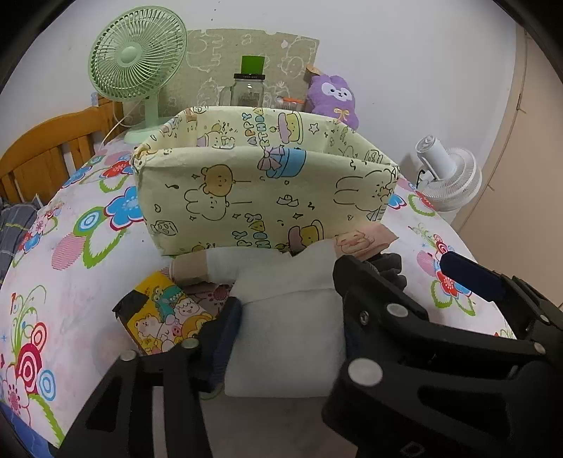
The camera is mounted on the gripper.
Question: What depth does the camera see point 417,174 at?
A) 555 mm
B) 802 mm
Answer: B)

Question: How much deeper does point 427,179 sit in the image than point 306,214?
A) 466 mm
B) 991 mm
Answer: A)

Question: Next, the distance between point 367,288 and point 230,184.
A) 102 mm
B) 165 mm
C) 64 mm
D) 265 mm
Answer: A)

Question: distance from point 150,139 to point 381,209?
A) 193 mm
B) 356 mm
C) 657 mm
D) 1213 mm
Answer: A)

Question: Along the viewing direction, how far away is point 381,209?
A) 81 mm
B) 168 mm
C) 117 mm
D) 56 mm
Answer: B)

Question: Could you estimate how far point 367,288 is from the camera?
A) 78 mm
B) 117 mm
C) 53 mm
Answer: A)

